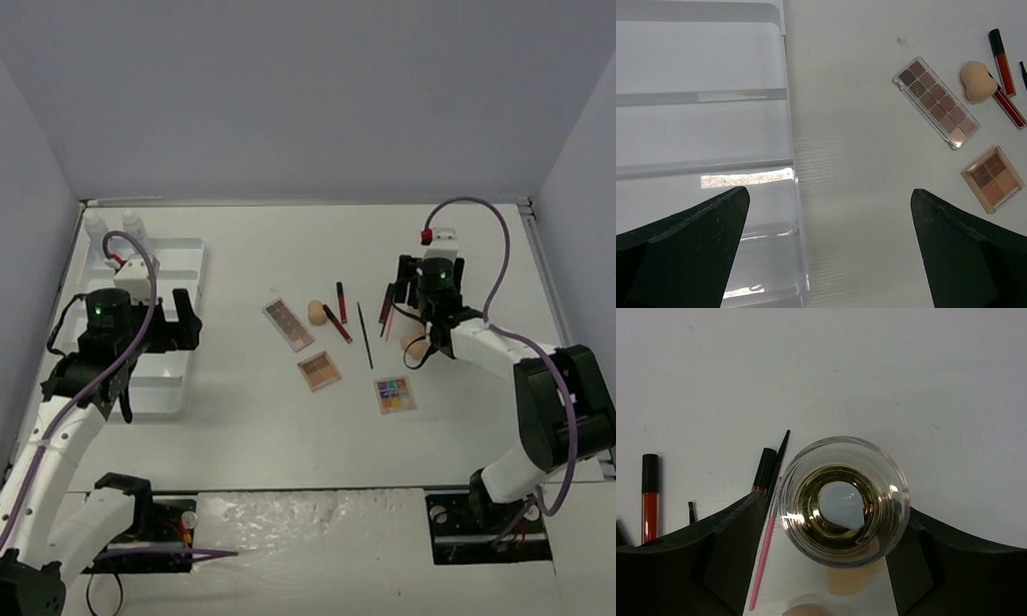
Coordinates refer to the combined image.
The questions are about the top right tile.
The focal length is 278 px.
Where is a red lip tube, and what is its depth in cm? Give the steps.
Pixel: (1002, 52)
Opposite edges: (992, 29), (1010, 95)
Size in pixels = sqrt((1010 - 992)**2 + (95 - 29)**2) = 68 px
Physical size ~ 10.2 cm
Depth = focal length * physical size / size in pixels = 278 * 10.2 / 68 = 41.7 cm
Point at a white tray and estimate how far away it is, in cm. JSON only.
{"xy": [701, 136], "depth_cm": 31.0}
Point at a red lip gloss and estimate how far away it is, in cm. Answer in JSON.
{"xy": [1009, 107], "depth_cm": 38.6}
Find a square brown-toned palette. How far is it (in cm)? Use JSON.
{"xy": [993, 178], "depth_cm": 37.0}
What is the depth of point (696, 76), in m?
0.318
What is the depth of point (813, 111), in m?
0.342
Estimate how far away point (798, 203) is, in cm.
31.7
